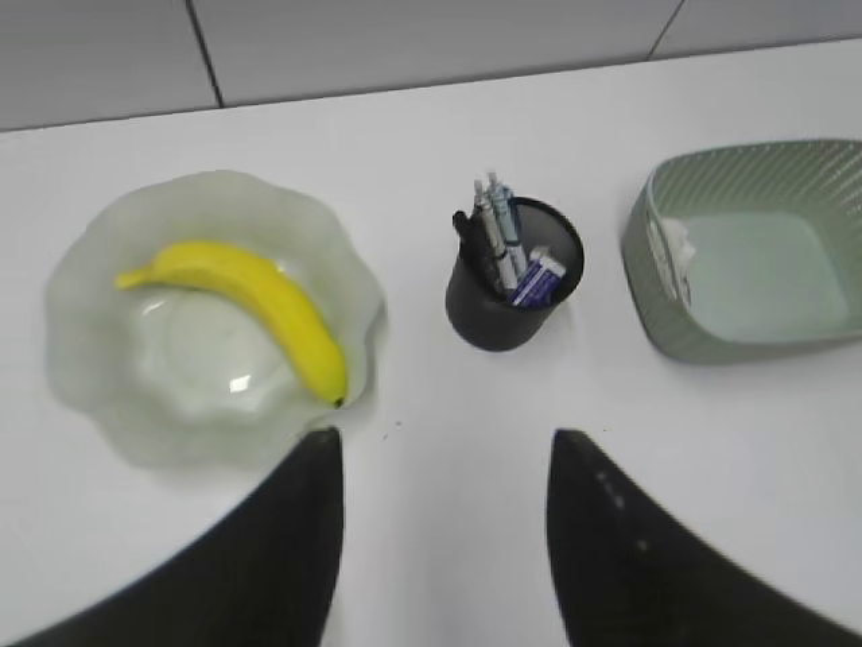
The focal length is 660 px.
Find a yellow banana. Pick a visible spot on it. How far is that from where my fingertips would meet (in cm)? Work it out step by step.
Where the fingertips would meet: pixel (446, 492), depth ≈ 12.0 cm
Yellow banana: pixel (256, 303), depth ≈ 46.9 cm
Ahead = object depth - fingertip depth = 46.9 - 12.0 = 34.9 cm
Right of the fingertips ≈ -12.7 cm
Down from the fingertips ≈ -3.0 cm
Distance = √(ahead² + right² + down²) = √(34.9² + (-12.7)² + (-3.0)²) = 37.3 cm
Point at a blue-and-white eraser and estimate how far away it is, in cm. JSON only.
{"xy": [538, 279], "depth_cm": 44.6}
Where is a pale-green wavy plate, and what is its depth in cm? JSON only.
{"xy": [96, 390], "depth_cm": 43.8}
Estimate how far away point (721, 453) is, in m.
0.502
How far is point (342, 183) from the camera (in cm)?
55.1
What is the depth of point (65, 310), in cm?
44.5
